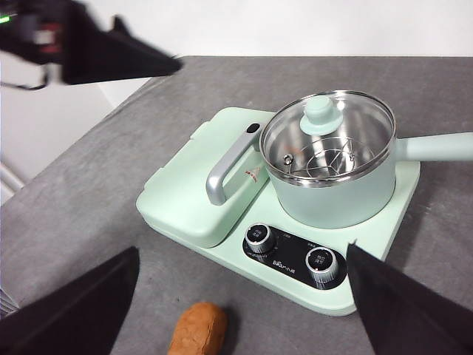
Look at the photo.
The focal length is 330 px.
Prompt: In the camera view, which side of the lid @ column 327, row 136, right or left, faces away from the gripper?
Response: Right.

Prompt: If your eyes travel down the frame, which of the lid @ column 327, row 136 or the steamer @ column 336, row 194 is the final one they meet?
Response: The steamer.

Prompt: If the gripper moved right, as seen from its wrist camera, would that carry it toward the lid @ column 327, row 136?
Response: Yes.

